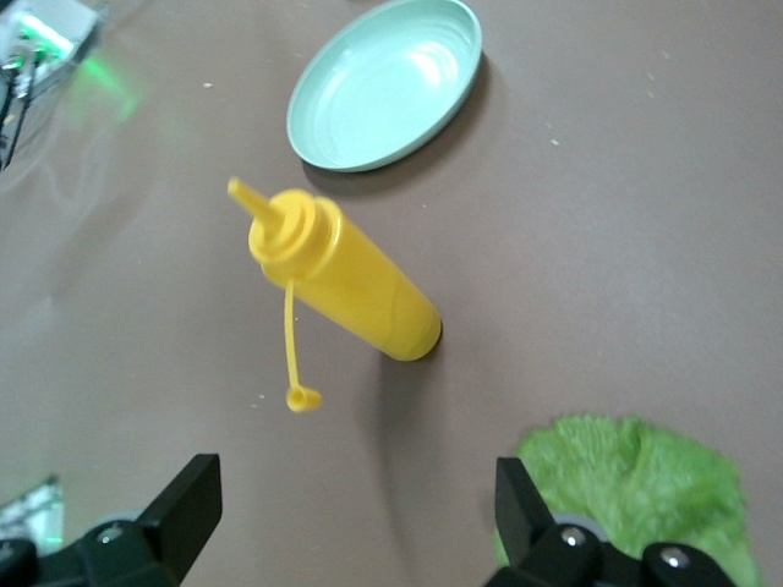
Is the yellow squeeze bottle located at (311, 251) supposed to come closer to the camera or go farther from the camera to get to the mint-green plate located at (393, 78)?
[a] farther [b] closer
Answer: [a]
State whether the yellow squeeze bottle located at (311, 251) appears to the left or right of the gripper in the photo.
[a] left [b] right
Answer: [a]
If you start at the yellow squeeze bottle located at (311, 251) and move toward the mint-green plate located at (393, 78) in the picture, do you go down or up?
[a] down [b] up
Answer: [b]
